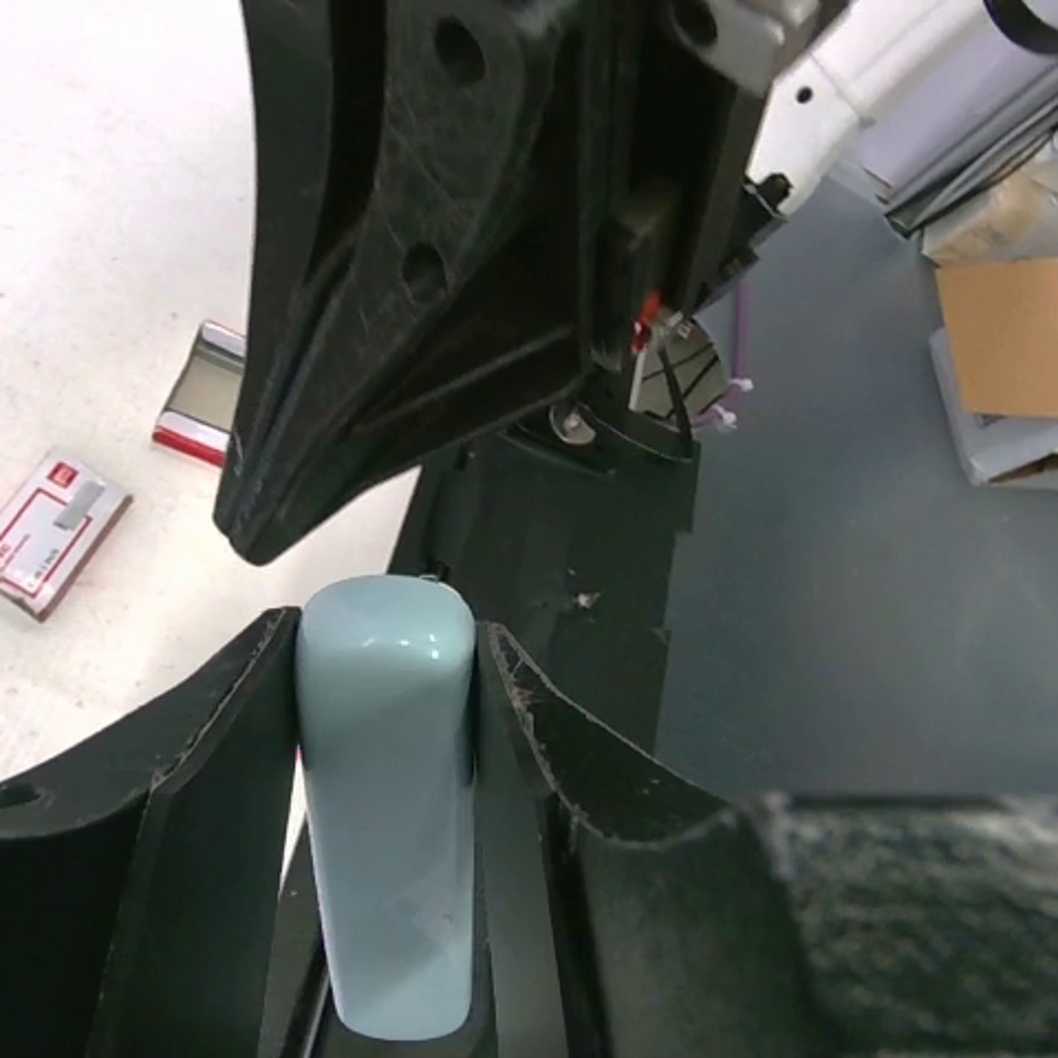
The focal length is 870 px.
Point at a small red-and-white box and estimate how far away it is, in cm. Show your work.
Location: (34, 549)
Endpoints: (1, 593), (90, 470)
Apparent size = √((90 - 1)² + (593 - 470)²) = 152 px
Physical size ≈ 6.4 cm
Distance = focal length × physical size / apparent size = 870 × 6.4 / 152 = 36.6 cm
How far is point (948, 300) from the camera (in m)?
0.581
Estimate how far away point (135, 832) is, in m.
0.065
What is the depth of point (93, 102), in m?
0.464
